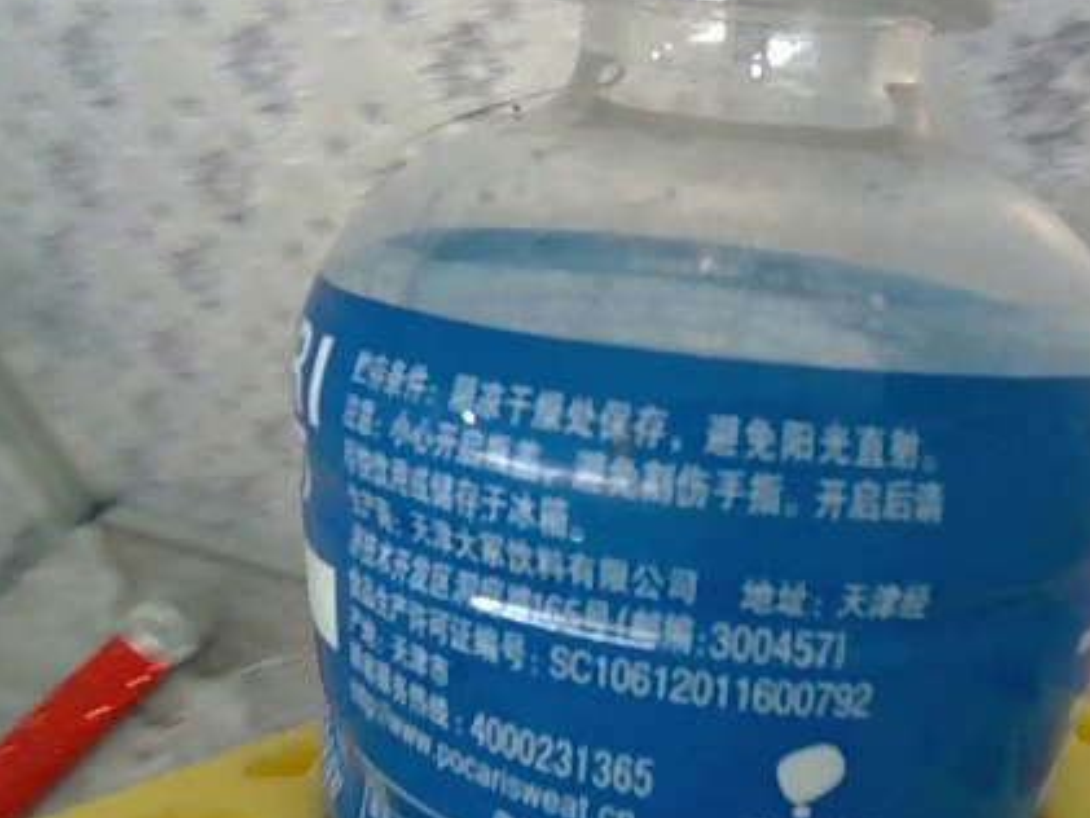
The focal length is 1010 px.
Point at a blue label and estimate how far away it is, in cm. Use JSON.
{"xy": [710, 645], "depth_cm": 5.4}
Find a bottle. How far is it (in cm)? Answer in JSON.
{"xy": [726, 412], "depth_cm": 5.4}
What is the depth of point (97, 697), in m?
0.604
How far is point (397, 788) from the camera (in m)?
0.063
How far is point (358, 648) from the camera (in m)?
0.064
